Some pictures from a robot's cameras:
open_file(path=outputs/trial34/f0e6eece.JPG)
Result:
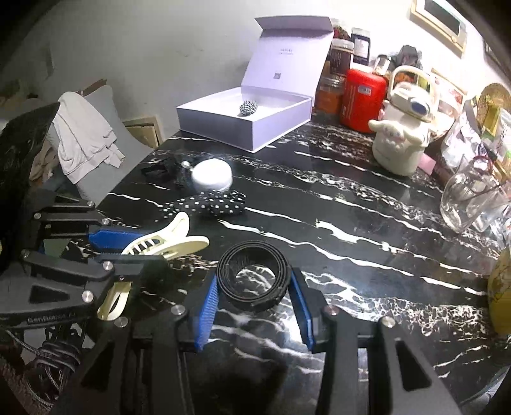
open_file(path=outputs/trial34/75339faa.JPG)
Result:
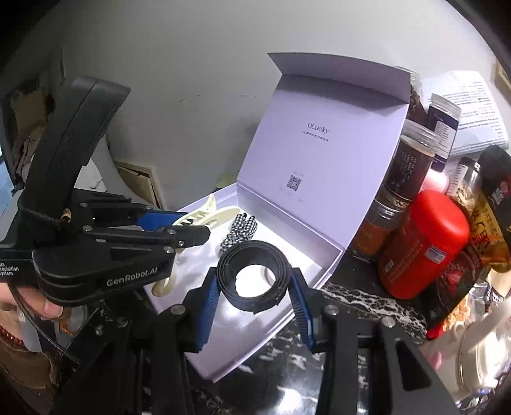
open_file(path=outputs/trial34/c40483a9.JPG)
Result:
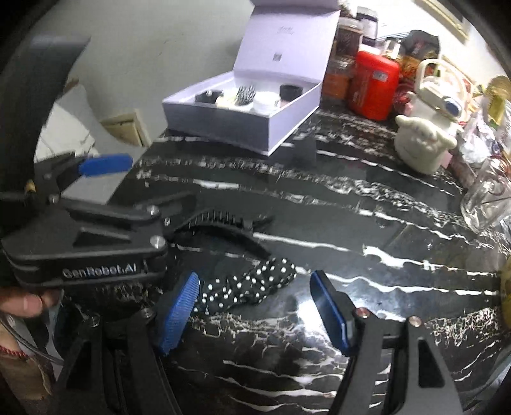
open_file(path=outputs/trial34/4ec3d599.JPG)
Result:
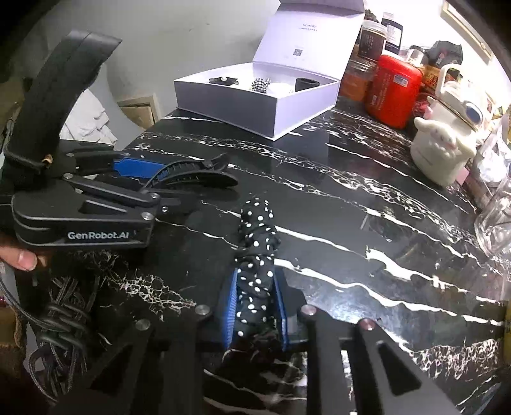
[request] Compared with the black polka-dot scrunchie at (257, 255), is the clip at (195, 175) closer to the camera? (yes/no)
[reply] No.
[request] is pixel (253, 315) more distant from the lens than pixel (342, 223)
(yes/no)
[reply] No.
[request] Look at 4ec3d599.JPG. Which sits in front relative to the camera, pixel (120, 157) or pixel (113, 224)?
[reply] pixel (113, 224)
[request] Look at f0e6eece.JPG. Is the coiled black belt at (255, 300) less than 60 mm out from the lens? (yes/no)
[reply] No.
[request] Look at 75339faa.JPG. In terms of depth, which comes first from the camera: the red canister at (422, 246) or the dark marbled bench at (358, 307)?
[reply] red canister
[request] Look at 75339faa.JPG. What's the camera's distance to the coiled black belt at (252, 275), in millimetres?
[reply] 276
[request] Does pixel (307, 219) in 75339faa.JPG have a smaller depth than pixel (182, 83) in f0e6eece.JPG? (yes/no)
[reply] Yes.
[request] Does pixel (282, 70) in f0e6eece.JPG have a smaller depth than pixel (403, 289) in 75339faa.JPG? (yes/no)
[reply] No.
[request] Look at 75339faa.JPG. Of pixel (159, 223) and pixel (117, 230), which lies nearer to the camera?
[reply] pixel (117, 230)
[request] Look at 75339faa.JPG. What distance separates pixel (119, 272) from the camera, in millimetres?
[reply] 74
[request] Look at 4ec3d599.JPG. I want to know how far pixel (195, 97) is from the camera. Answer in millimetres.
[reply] 262
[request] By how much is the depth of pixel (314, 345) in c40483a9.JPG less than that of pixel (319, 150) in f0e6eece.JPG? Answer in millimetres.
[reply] 197
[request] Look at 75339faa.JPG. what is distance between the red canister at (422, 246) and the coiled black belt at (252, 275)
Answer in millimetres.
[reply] 237
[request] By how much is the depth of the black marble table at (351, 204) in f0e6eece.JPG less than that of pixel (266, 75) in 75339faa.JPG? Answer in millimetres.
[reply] 108
